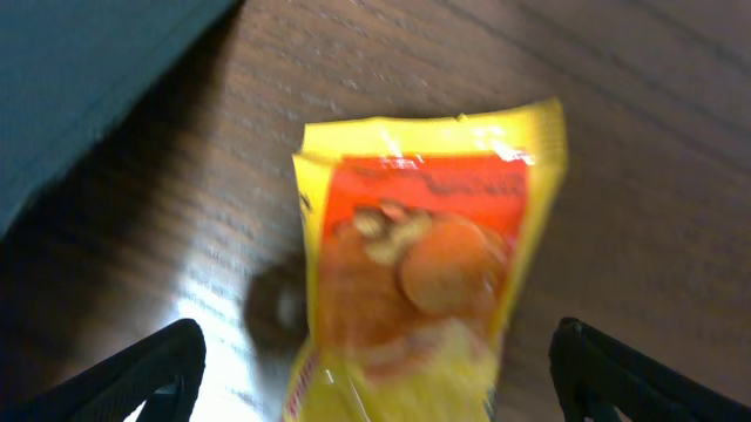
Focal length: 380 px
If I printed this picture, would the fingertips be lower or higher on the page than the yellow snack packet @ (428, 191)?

Lower.

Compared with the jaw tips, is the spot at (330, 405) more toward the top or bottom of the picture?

Bottom.

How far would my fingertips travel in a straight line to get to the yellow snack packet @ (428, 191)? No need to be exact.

4 centimetres.

